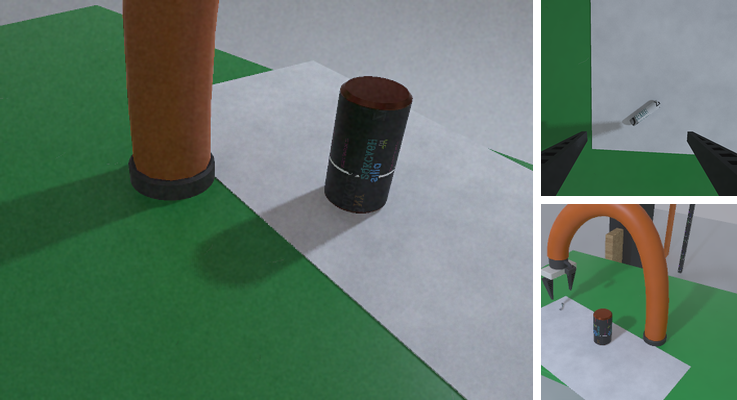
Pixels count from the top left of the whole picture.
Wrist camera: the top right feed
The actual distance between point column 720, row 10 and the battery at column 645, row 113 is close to 5.9 in.
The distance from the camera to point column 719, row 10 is 6.5 in.
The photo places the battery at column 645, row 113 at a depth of 6.9 in.
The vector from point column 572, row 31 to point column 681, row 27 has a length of 5.2 in.
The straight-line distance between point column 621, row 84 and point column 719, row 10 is 5.7 in.
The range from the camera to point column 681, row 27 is 6.6 in.
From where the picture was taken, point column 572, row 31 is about 6.6 in away.
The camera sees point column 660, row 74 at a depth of 7.0 in.
